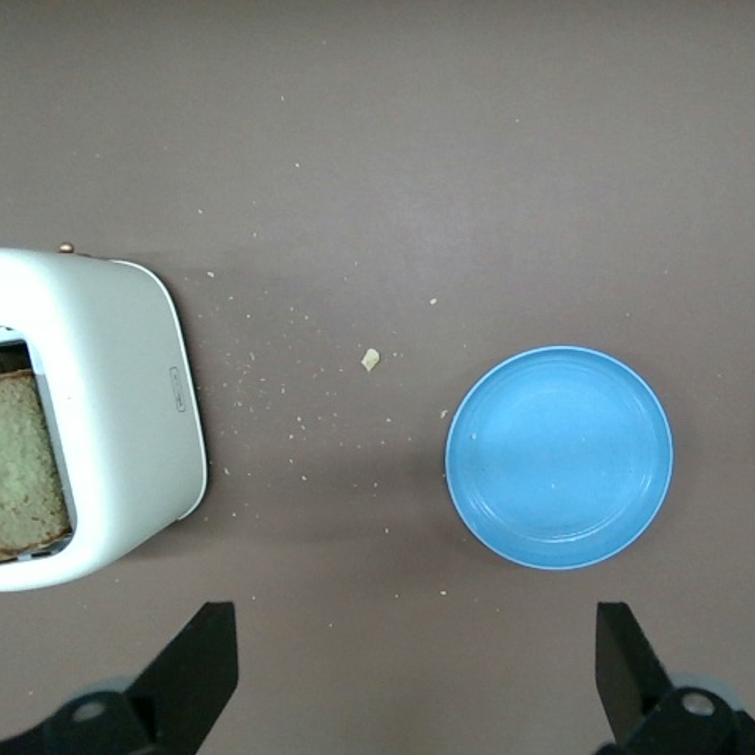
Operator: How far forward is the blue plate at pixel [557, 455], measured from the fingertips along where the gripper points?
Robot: 0.384 metres or so.
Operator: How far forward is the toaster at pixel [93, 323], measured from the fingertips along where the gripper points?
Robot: 0.244 metres or so.
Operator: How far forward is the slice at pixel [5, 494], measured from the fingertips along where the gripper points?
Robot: 0.224 metres or so.
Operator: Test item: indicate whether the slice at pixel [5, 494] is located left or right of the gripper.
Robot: That's left.
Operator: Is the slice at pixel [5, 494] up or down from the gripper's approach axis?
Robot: For pointing at the slice at pixel [5, 494], the required vertical shift in the end effector's frame is down.
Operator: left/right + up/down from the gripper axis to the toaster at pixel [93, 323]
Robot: To line the gripper up with the toaster at pixel [93, 323] in its own frame, it should move 0.230 metres to the left and 0.082 metres up.
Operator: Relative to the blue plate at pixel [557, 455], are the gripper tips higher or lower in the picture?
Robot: The gripper tips are lower in the picture.
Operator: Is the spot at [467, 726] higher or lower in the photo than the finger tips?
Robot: The spot at [467, 726] is lower in the photo.
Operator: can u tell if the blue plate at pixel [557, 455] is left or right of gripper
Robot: Right.
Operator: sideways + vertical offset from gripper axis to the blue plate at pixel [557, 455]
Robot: In the gripper frame, pointing the fingers straight at the blue plate at pixel [557, 455] calls for a shift of 0.101 metres to the right and 0.035 metres down.
